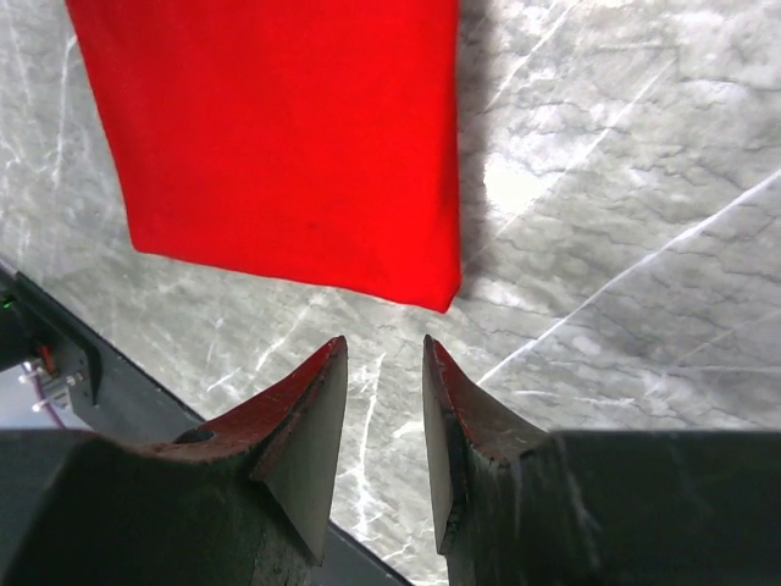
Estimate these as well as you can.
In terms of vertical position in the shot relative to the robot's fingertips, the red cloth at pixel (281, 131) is further up.
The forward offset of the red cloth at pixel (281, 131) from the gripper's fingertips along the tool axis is 0.101 m.
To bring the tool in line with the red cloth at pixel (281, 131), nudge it left.
